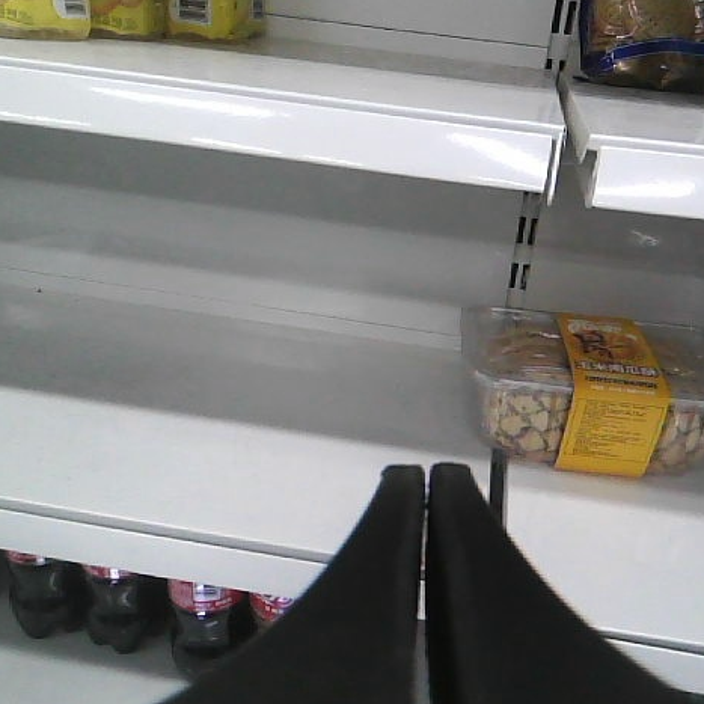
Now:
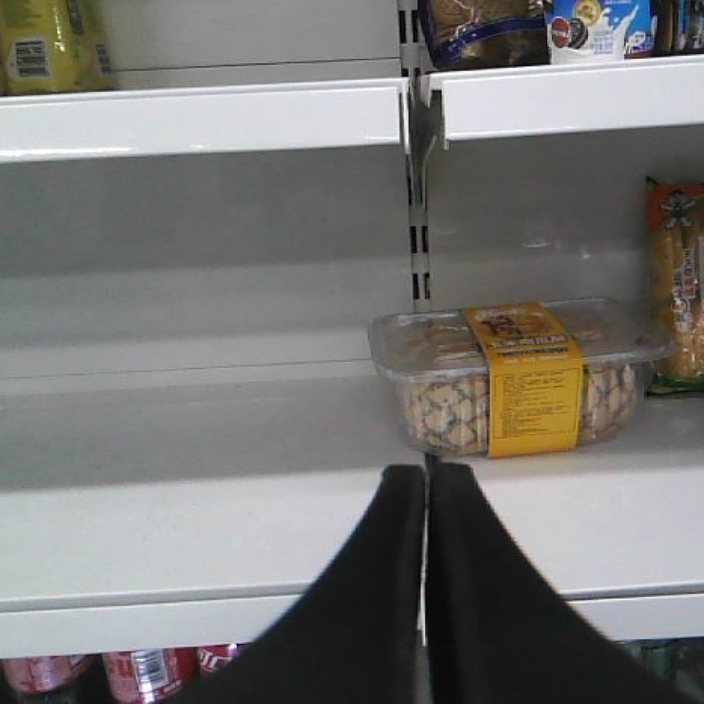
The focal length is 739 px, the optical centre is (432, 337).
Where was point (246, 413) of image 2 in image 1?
[330, 367]
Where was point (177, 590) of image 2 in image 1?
[249, 540]
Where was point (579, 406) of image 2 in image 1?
[655, 441]
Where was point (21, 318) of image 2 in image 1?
[139, 233]
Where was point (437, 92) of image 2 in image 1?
[593, 152]
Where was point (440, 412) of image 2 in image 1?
[517, 417]
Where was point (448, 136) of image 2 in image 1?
[594, 203]
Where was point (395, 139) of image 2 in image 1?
[539, 188]
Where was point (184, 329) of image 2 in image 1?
[285, 272]
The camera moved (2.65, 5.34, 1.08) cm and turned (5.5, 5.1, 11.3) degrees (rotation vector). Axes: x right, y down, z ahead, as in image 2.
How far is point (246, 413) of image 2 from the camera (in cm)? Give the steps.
Same point in image 1: (330, 367)
Lens distortion: small
Corrected for the turn = (330, 367) rotated by (-5.5, -5.1, -11.3) degrees = (276, 466)
Shift in y = 466 - 413 = 53 px
Pixels from centre = 466 - 337 = 129 px
Depth = (focal length * move down - pixels from centre * move ahead) / shift = (739 * 5.34 - 129 * 1.08) / 53 = (3946.26 - 139.32) / 53 = 3806.94 / 53 = 71.8 cm
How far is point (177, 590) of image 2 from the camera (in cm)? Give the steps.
Same point in image 1: (249, 540)
Lens distortion: small
Corrected for the turn = (249, 540) rotated by (-5.5, -5.1, -11.3) degrees = (224, 665)
Shift in y = 665 - 590 = 75 px
Pixels from centre = 665 - 337 = 328 px
Depth = (focal length * move down - pixels from centre * move ahead) / shift = (739 * 5.34 - 328 * 1.08) / 75 = (3946.26 - 354.24) / 75 = 3592.02 / 75 = 47.9 cm
